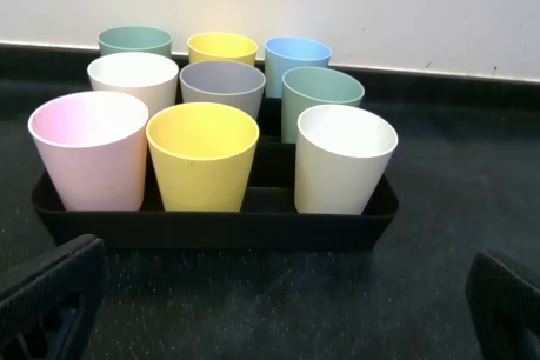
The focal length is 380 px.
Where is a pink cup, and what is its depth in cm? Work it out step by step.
Location: (85, 125)
Endpoints: (88, 92), (88, 210)
Apparent size = 210 - 92 = 118 px
Physical size: about 9.2 cm
Distance = focal length * physical size / apparent size = 380 * 9.2 / 118 = 29.6 cm
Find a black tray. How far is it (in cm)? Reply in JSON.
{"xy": [268, 226], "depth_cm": 28.2}
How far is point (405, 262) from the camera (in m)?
0.302
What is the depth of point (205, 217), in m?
0.270
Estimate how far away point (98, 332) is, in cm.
23.2
